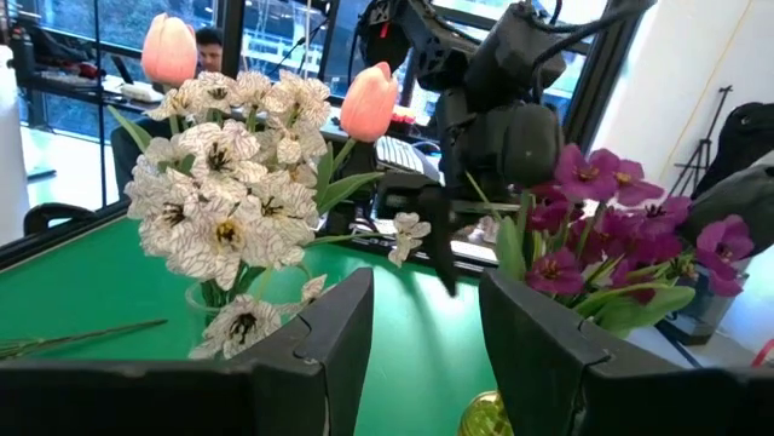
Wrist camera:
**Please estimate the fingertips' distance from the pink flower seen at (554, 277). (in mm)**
129 mm

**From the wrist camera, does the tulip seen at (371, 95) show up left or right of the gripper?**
left

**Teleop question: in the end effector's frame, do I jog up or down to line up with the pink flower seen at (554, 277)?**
down

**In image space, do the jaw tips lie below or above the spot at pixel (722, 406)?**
above

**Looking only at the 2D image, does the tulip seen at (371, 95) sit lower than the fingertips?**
no

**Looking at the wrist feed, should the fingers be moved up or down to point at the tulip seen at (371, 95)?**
up

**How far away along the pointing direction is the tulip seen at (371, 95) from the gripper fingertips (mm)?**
163 mm

